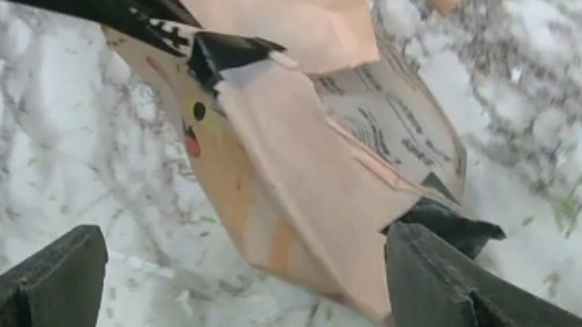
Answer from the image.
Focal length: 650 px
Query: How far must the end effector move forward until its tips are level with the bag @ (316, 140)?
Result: 5 centimetres
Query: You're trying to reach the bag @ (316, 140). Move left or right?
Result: right
